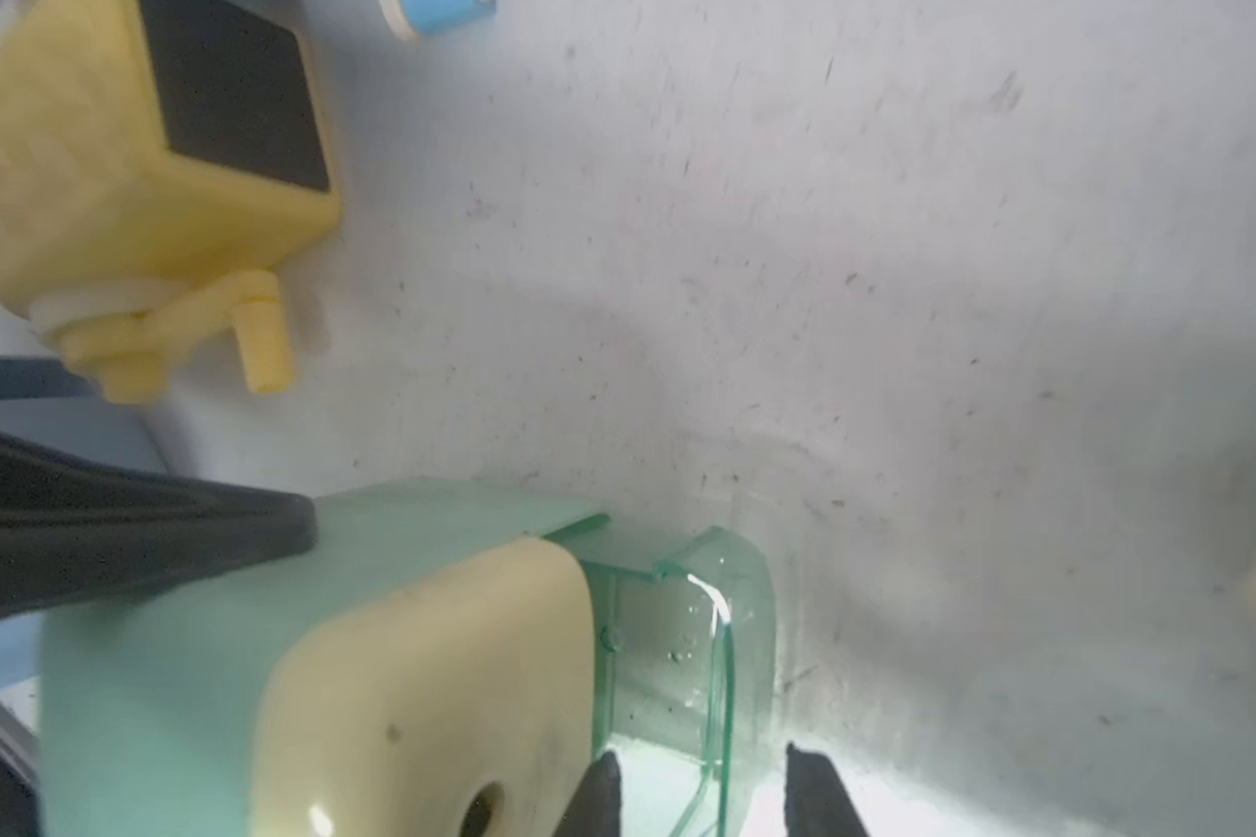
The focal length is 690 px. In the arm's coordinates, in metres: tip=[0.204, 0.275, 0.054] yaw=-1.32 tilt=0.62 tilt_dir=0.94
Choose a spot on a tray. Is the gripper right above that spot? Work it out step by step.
Tray: pixel (713, 652)
Going straight down, the gripper lands at: (771, 664)
Error right in the picture: about -0.011 m
Error up in the picture: about 0.001 m
Picture right, in the arm's axes = (cos(yaw), sin(yaw)) = (cos(-1.32), sin(-1.32)) = (0.248, -0.969)
Picture up, in the arm's axes = (-sin(yaw), cos(yaw)) = (0.969, 0.248)
Move = error right * picture right + error up * picture up = -0.011 * (0.248, -0.969) + 0.001 * (0.969, 0.248) = (-0.002, 0.011) m
Target = tip + move = (0.204, 0.275) + (-0.002, 0.011) = (0.202, 0.286) m
Length of the move = sqrt((-0.002)^2 + 0.011^2) = 0.011 m
Lined up (within 0.02 m)? 0.011 < 0.02, so yes
